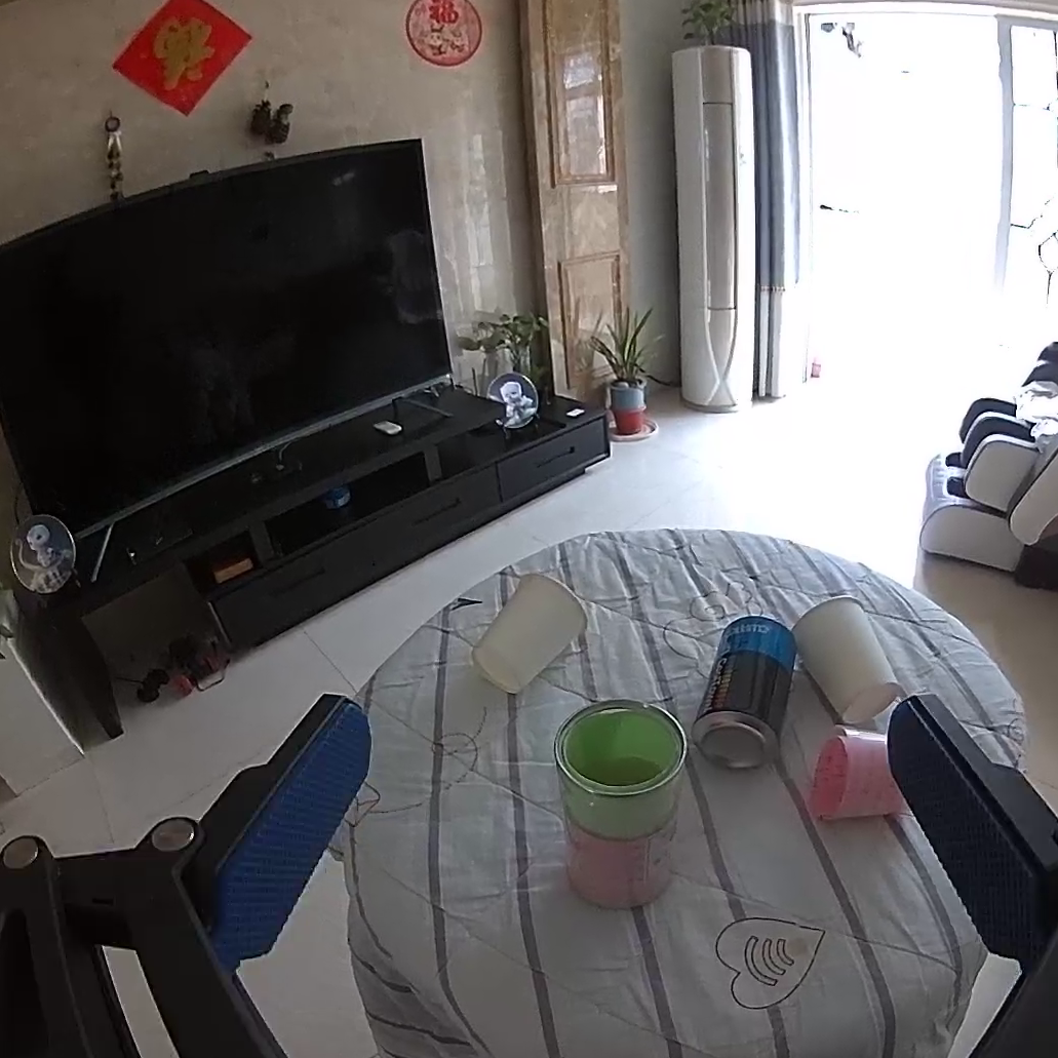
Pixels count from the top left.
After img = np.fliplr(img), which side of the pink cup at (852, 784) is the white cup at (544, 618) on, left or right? right
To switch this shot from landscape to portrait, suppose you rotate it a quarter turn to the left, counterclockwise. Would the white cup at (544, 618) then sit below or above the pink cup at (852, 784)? below
